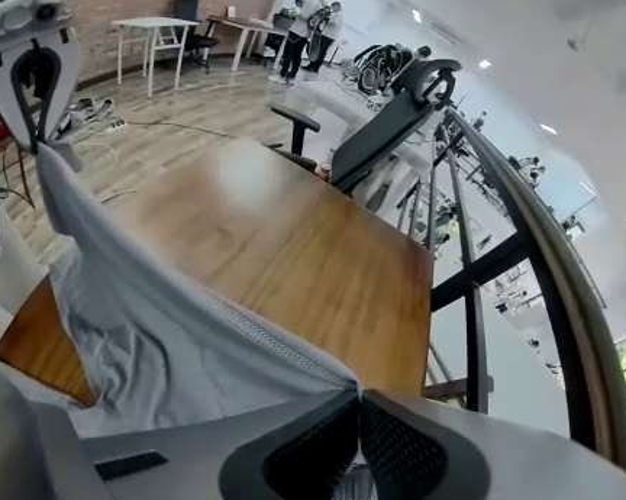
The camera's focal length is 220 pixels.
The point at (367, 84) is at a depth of 142.6 centimeters.
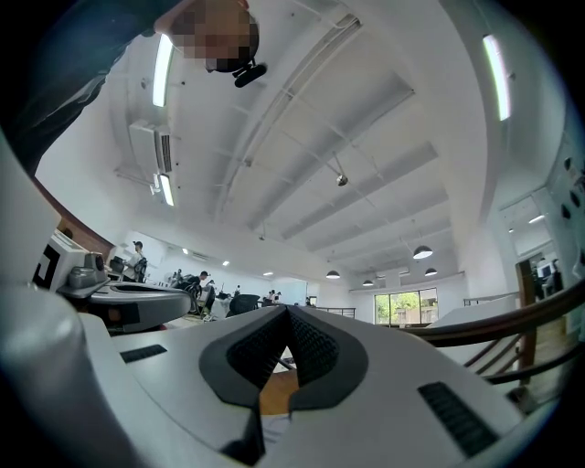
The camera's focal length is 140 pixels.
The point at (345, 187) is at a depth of 303.8 centimeters.
